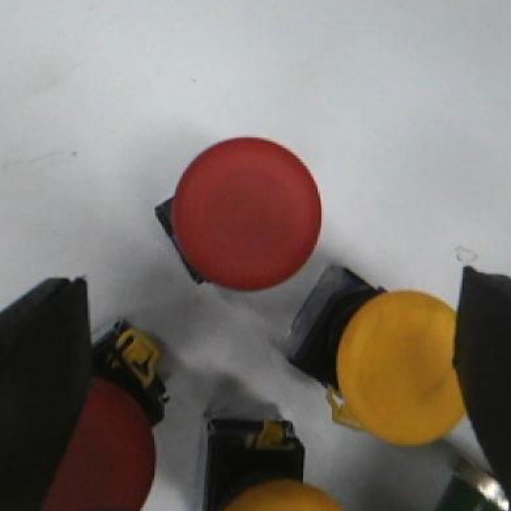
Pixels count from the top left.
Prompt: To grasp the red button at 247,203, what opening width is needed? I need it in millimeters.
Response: 38 millimeters

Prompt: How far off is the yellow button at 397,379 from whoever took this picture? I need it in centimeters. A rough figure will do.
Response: 17 centimeters

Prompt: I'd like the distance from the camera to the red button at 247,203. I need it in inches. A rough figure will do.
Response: 6 inches

